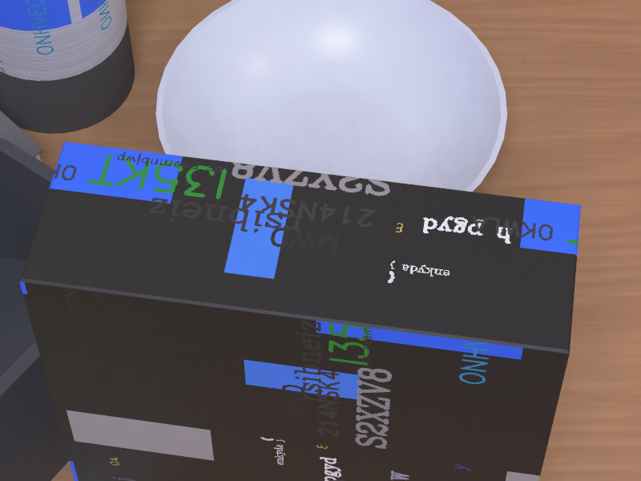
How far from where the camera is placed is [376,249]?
504 mm

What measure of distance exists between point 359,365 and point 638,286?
275 mm

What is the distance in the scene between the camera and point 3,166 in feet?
2.264

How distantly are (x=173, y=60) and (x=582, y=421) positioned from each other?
26.0 cm

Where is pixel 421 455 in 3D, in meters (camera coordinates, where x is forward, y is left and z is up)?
(0.549, -0.035, -0.074)

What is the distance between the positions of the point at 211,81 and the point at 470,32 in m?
0.130

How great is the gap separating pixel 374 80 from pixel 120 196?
1.036 ft

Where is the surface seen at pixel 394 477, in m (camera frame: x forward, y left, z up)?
(0.565, -0.026, -0.083)

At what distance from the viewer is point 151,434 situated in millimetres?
567

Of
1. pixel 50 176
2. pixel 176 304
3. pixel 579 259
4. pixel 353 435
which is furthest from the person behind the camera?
pixel 579 259

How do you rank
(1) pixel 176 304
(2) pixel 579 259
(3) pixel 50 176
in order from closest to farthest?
(1) pixel 176 304
(3) pixel 50 176
(2) pixel 579 259

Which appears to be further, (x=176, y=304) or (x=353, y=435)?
(x=353, y=435)

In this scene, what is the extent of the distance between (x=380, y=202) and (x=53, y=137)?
32.4 cm

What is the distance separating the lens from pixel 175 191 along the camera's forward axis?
0.517m

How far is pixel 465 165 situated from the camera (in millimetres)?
760

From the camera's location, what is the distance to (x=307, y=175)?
521 millimetres

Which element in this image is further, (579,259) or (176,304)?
(579,259)

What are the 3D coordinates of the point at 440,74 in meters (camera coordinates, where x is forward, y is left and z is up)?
(0.797, -0.060, 0.083)

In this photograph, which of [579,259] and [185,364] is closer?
[185,364]

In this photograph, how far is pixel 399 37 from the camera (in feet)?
2.650

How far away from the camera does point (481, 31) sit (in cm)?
83.8

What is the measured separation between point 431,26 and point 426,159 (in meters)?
0.069

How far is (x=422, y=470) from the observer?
558 mm
